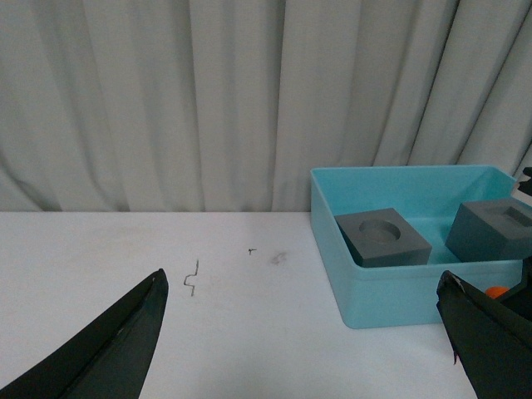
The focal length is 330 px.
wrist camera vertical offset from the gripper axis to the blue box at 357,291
Down by 18.5 cm
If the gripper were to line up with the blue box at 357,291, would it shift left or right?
Right
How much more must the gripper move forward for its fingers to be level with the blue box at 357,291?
18.0 cm
